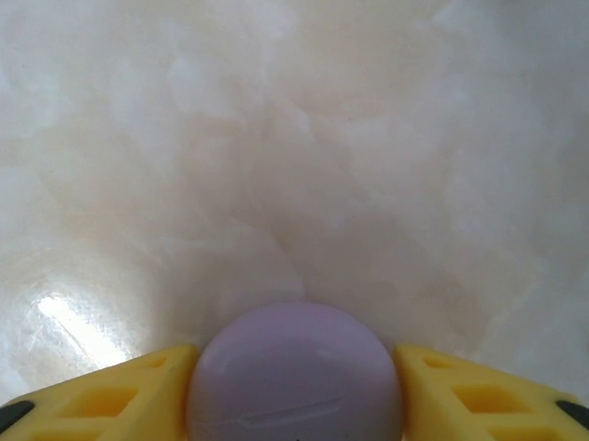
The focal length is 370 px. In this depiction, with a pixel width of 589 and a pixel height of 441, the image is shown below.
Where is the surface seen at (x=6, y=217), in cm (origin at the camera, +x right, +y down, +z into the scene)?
(-7.1, -0.1, 8.9)

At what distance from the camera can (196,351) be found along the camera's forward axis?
8.9cm

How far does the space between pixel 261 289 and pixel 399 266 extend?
0.115ft

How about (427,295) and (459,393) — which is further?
(427,295)

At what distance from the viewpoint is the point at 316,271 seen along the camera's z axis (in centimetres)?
9.2

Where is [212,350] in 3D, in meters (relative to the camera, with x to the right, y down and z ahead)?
(-0.017, 0.027, 0.077)

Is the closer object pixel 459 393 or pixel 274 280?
pixel 459 393

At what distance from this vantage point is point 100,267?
0.297 feet

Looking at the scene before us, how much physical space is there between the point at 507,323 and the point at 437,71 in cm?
6.7

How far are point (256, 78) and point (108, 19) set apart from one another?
37 millimetres

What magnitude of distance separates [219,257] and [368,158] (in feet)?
0.144

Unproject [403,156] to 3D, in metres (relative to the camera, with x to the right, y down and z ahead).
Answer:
(0.027, -0.016, 0.090)

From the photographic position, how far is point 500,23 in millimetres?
87

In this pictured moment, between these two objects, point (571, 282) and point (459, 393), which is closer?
point (459, 393)

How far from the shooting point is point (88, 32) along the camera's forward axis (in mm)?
85

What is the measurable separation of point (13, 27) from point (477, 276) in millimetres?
127

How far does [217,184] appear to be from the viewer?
8.9 centimetres

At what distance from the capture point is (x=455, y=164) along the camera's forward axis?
3.55 inches

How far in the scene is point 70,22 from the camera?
0.278ft

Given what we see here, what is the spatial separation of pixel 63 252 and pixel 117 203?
18mm

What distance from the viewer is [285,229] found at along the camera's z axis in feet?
0.298
